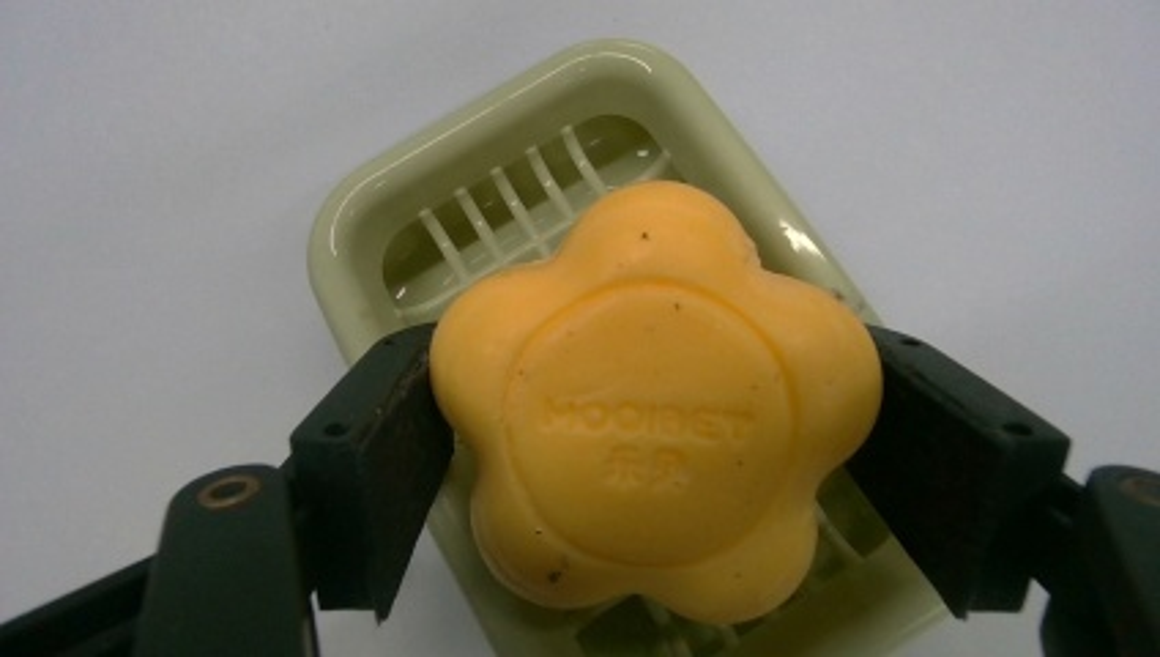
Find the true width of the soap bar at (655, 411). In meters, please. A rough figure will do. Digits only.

0.05

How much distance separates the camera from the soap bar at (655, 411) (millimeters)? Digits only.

67

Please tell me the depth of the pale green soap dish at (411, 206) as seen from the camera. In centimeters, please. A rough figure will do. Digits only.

12

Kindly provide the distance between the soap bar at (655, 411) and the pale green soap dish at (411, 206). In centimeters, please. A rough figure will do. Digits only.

8

